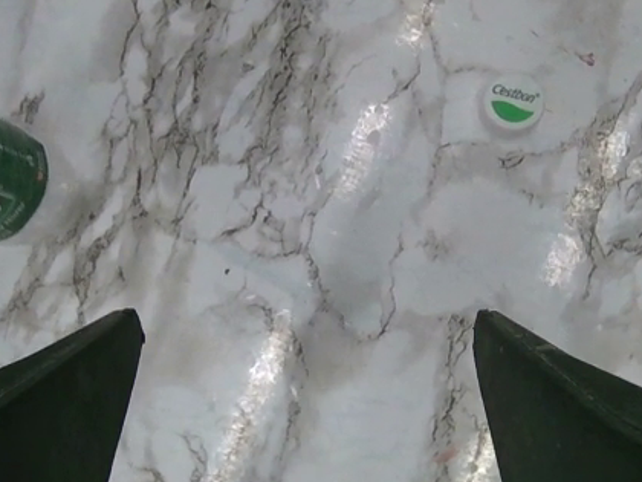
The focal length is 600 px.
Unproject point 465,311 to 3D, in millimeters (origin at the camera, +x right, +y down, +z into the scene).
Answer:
(75, 36, 308)

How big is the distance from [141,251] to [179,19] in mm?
132

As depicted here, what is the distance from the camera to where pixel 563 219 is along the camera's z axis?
309mm

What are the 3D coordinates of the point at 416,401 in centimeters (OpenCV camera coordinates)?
(4.9, 8.2, 30.5)

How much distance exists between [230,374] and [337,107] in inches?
6.02

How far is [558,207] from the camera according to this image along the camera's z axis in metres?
0.31

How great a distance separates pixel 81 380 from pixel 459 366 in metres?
0.23

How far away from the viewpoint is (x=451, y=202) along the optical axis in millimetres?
314

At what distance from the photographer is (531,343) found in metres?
0.12

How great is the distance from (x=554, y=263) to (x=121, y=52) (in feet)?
0.86

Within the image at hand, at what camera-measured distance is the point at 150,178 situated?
0.33 meters

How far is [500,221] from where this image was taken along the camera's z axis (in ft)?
1.02

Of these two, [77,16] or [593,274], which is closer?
[593,274]

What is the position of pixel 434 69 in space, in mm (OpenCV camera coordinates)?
(61, -92, 323)

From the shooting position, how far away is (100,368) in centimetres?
12.7

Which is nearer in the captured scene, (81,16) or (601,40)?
(601,40)

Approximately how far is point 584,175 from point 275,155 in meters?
0.16

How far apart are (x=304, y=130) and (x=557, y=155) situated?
134 millimetres

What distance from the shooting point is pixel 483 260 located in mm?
310

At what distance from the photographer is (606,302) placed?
30.3 centimetres
